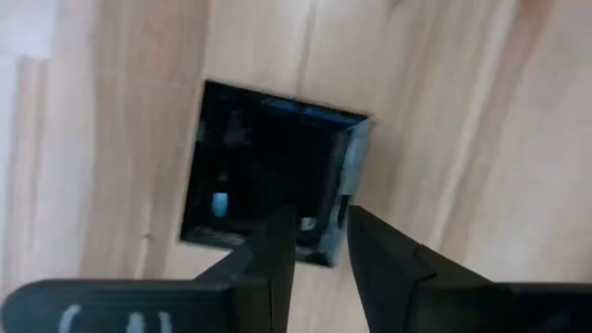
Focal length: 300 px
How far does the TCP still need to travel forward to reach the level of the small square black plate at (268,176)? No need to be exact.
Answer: About 2 cm along the axis.
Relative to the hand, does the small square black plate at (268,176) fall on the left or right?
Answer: My answer: left.
